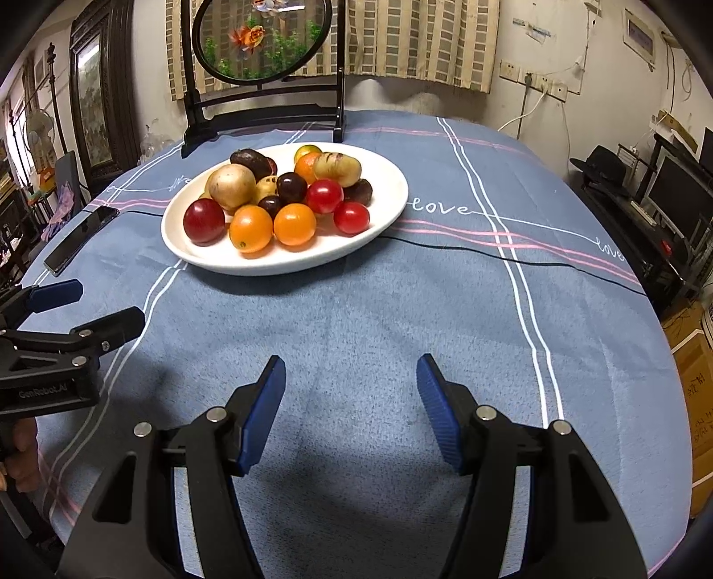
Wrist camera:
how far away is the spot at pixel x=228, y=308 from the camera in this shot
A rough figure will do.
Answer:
191 mm
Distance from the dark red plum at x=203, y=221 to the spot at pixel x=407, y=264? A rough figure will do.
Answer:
182 mm
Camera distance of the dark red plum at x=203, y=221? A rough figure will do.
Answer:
215 mm
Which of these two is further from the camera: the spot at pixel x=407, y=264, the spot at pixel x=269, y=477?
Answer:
the spot at pixel x=407, y=264
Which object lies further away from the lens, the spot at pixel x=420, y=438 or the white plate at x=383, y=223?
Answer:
the white plate at x=383, y=223
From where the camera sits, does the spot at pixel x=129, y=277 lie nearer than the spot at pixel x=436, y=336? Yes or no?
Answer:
no
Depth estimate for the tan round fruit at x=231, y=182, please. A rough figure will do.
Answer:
217 mm
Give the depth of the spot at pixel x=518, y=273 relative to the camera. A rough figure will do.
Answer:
210 mm
